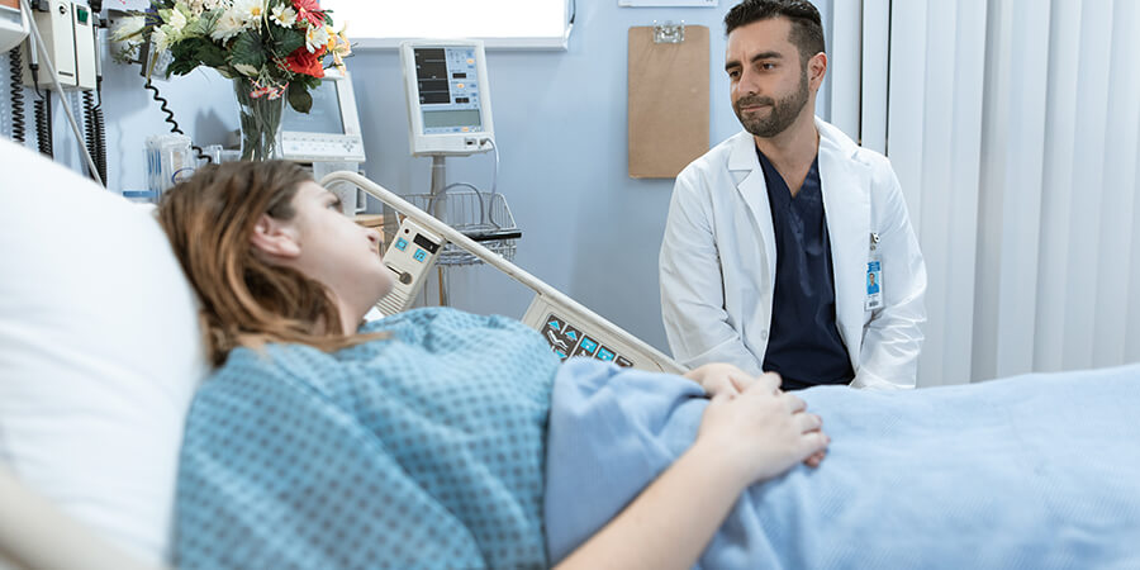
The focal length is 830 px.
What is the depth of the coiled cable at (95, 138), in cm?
183.3
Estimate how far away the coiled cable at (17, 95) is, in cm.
157.5
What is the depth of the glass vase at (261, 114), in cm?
195.6
